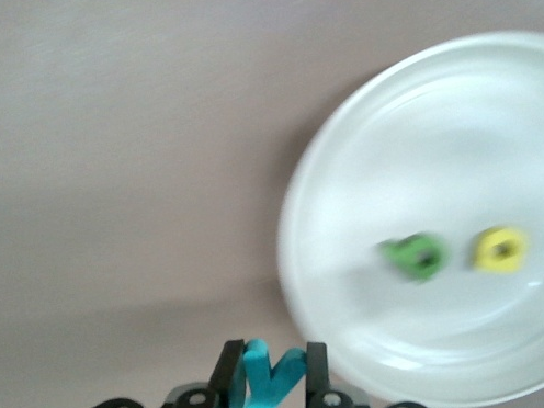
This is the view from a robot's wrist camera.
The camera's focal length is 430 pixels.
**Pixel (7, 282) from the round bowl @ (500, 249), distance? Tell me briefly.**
Best guess: 28.0 centimetres.

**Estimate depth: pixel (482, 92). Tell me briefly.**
20.5 centimetres or so.

